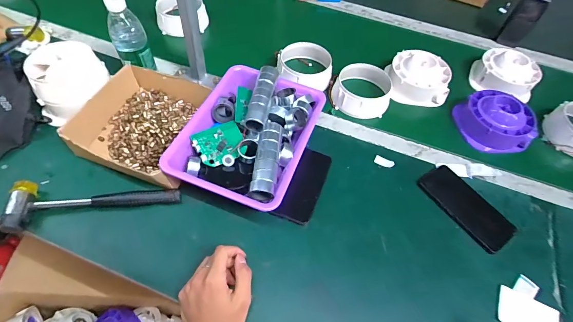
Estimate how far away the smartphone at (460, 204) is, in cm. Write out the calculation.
Edge pixels: (428, 171), (506, 244)
Real size parallel to the image plane ≈ 18.9 cm
Size in pixels = √((506 − 428)² + (244 − 171)²) = 107 px
Focal length ≈ 320 px
Distance from the camera = focal length × real size ÷ size in pixels = 320 × 18.9 ÷ 107 = 56.5 cm
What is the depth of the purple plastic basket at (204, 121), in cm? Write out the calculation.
Edge pixels: (259, 70), (206, 190)
Real size parallel to the image plane ≈ 23.5 cm
Size in pixels = √((259 − 206)² + (190 − 70)²) = 131 px
Distance from the camera = focal length × real size ÷ size in pixels = 320 × 23.5 ÷ 131 = 57.4 cm
